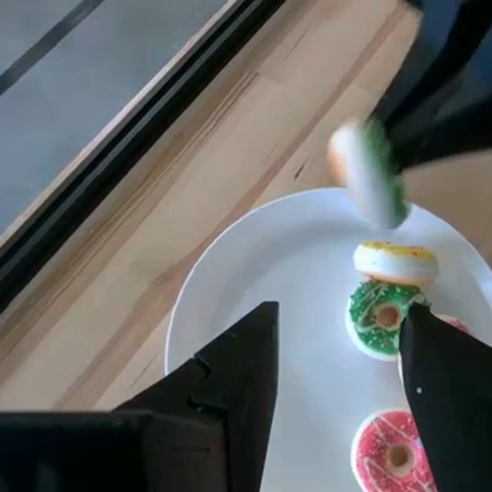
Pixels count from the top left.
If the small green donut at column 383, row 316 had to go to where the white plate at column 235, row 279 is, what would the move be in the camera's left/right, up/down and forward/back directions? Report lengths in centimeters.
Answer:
9.2 to the left, then 2.1 up, then 2.0 forward
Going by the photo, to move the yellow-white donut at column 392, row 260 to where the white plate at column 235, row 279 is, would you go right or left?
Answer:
left
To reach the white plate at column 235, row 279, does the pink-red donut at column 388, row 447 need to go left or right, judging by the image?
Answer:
left
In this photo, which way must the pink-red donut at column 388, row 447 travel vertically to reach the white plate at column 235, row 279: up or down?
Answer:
up
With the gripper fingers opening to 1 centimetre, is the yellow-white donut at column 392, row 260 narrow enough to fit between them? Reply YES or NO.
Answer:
NO
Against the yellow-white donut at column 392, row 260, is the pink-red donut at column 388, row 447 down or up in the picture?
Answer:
down
